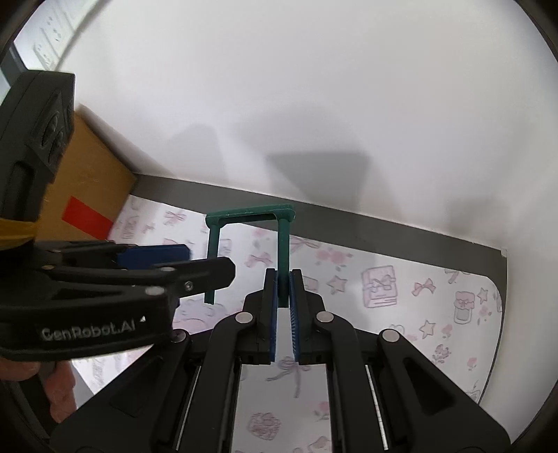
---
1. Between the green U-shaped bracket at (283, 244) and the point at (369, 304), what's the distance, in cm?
11.9 centimetres
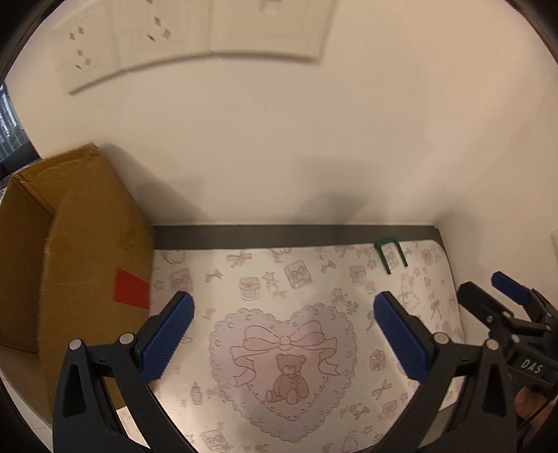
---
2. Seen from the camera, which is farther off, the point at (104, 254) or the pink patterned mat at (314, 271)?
The pink patterned mat at (314, 271)
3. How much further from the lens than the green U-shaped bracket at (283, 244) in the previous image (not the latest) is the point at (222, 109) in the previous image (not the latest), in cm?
3.6 centimetres
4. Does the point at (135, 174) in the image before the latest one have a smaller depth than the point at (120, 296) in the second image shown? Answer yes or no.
No
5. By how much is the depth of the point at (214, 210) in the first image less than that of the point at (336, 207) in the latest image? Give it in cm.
7.0 centimetres
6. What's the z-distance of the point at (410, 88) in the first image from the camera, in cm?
9.7 centimetres
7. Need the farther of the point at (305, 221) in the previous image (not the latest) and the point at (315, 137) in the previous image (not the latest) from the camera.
The point at (305, 221) in the previous image (not the latest)
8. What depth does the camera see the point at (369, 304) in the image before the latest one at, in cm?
18.2 centimetres
